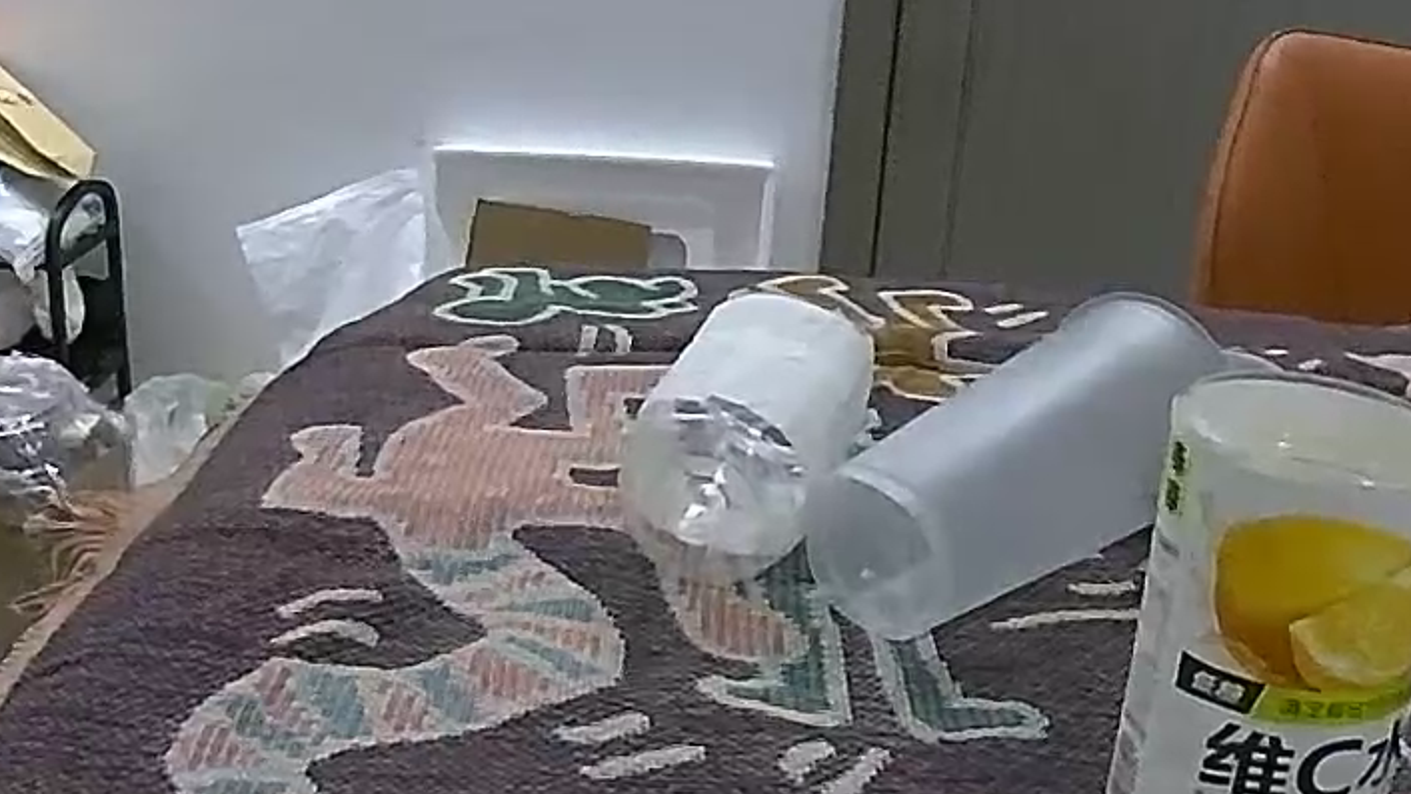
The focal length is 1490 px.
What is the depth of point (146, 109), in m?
1.818
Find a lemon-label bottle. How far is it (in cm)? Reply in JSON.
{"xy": [1312, 505], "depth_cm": 26.3}
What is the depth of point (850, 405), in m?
0.490
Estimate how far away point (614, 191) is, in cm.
190.1
